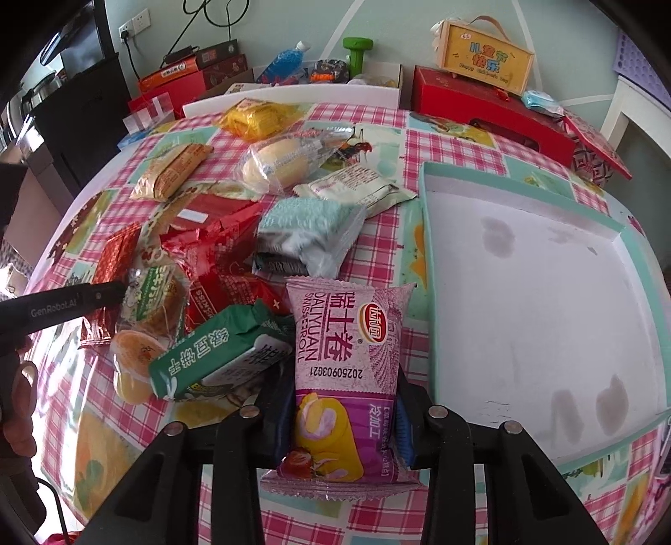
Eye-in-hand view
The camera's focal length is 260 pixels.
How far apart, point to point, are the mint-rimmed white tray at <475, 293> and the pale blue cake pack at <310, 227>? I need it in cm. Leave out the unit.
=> 11.6
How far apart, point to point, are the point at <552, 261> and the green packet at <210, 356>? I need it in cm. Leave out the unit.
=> 25.8
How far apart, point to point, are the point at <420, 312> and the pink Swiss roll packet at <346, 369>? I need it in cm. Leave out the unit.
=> 8.1
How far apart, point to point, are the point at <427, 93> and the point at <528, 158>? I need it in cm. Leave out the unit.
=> 19.7
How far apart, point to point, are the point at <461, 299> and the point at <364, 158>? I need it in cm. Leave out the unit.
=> 17.2
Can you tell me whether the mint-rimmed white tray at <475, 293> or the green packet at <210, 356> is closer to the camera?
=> green packet
